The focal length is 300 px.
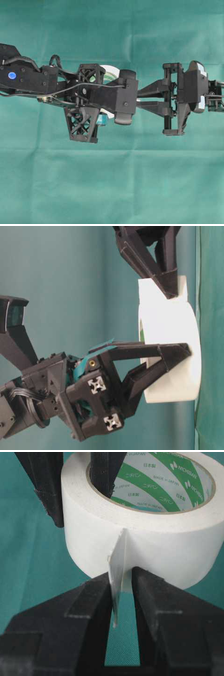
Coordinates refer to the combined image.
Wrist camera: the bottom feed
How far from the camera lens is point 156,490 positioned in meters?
0.245

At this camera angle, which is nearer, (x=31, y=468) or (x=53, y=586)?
(x=31, y=468)

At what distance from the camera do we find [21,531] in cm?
40.2

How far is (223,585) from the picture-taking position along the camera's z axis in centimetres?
34.8

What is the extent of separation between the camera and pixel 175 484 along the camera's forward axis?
23.3 centimetres

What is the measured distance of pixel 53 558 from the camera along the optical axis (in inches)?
14.63

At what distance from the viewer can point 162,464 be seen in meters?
0.230

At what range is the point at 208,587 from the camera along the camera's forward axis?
13.59 inches

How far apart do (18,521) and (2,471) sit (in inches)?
4.94

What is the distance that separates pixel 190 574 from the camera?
0.182 meters

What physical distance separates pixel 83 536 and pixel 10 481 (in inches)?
13.58

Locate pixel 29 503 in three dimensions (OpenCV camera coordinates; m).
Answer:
(-0.118, -0.087, 0.439)

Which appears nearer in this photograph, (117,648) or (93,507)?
(93,507)

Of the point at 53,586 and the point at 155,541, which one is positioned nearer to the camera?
the point at 155,541

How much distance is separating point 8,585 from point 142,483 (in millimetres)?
195

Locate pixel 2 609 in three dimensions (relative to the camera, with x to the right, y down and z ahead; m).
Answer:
(-0.116, 0.048, 0.325)

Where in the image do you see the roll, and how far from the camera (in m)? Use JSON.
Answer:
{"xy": [161, 540], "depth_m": 0.164}

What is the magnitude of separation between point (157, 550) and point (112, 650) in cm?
16.0
